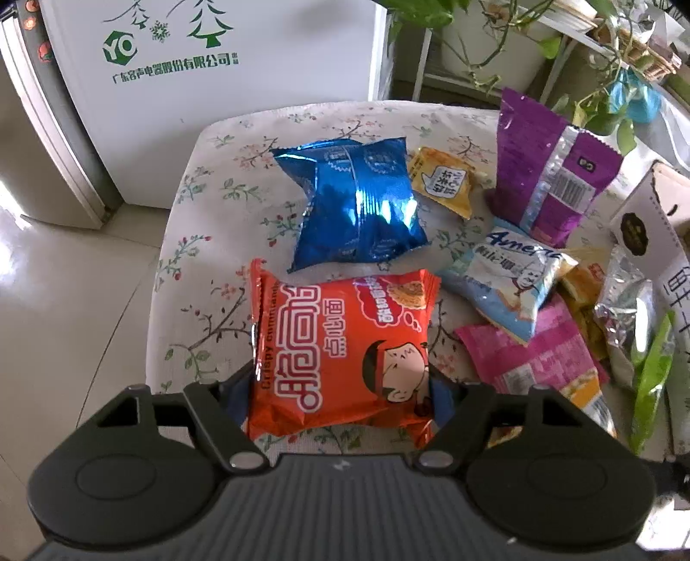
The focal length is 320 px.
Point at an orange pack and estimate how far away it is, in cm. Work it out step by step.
Pixel: (341, 350)
Opposite edges: (254, 349), (427, 352)
Size in the image = √((427 − 254)² + (352 − 349)²) = 173 px
True size ≈ 6.8 cm
Distance from the camera = focal length × true size / size in the image = 320 × 6.8 / 173 = 12.6 cm
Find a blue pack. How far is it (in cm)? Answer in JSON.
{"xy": [357, 207], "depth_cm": 16.4}
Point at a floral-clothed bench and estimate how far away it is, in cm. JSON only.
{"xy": [203, 241], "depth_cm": 20.3}
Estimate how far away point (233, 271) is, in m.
0.191
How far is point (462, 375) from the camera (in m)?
0.159
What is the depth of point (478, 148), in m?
0.280
